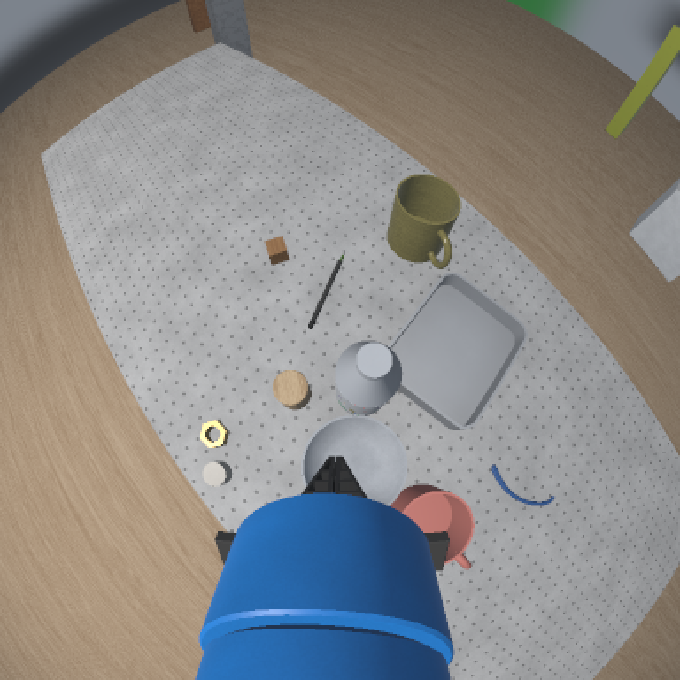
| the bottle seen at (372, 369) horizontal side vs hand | Right. |
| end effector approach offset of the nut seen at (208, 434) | 21.7 centimetres. |
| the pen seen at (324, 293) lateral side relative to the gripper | Left. |
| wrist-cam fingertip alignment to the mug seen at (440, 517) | Right: 12.2 centimetres and down: 20.5 centimetres. |
